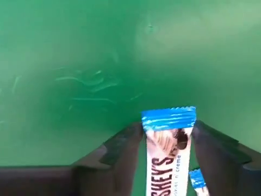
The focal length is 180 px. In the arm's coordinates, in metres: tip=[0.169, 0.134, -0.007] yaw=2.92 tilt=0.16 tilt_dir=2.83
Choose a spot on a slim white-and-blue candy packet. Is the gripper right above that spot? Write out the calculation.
Slim white-and-blue candy packet: pixel (166, 152)
Going straight down, the gripper lands at: (166, 128)
Gap right in the picture ≈ -0.004 m
Gap up in the picture ≈ -0.005 m
Picture right, in the arm's axes = (cos(yaw), sin(yaw)) = (cos(2.92), sin(2.92)) = (-0.976, 0.220)
Picture up, in the arm's axes = (-sin(yaw), cos(yaw)) = (-0.220, -0.976)
Move = gap right × picture right + gap up × picture up = -0.004 × (-0.976, 0.220) + (-0.005) × (-0.220, -0.976) = (0.005, 0.004) m
Target = tip + move = (0.169, 0.134) + (0.005, 0.004) = (0.174, 0.138) m
Length of the move = √(0.005² + 0.004²) = 0.006 m
Lined up (within 0.02 m)? 0.006 < 0.02, so yes
